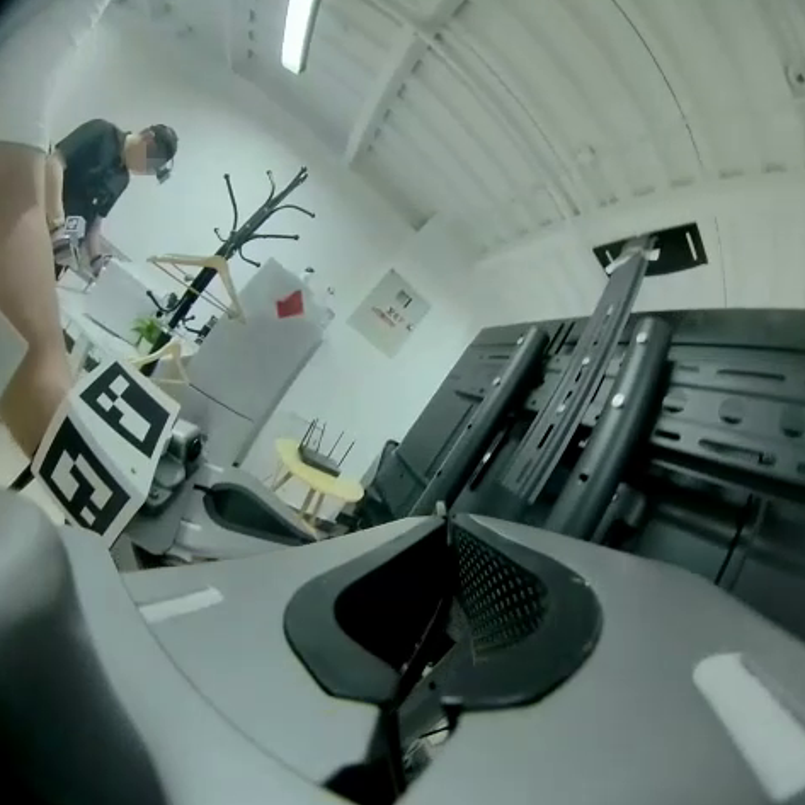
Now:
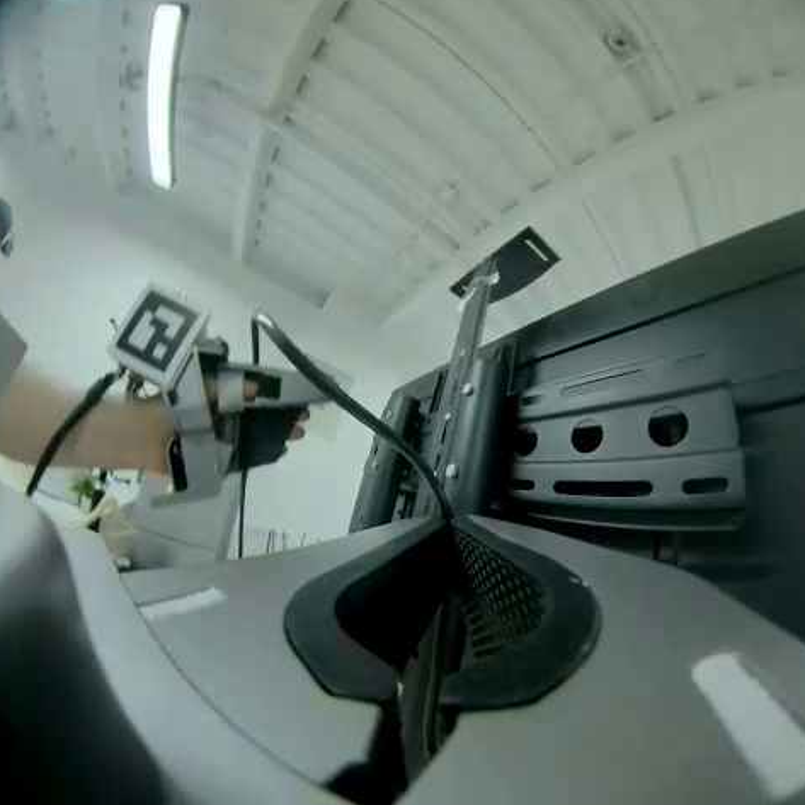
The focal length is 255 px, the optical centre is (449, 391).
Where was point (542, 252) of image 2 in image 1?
[694, 249]
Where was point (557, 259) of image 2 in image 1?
[704, 261]
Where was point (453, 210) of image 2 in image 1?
[586, 174]
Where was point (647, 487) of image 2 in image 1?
[771, 459]
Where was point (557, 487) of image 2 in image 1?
[701, 443]
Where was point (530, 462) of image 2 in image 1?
[678, 418]
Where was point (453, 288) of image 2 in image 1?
[595, 251]
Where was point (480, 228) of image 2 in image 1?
[607, 202]
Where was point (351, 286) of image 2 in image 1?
[453, 218]
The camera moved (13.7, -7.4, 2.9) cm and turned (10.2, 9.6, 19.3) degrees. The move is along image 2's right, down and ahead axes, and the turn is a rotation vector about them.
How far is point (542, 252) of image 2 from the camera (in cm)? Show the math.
Match in image 1: (694, 249)
Lens distortion: too large to triangulate
Estimated depth ~ 46.9 cm
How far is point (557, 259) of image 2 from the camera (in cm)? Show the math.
Match in image 1: (704, 261)
Lens distortion: too large to triangulate
Estimated depth ~ 47.5 cm
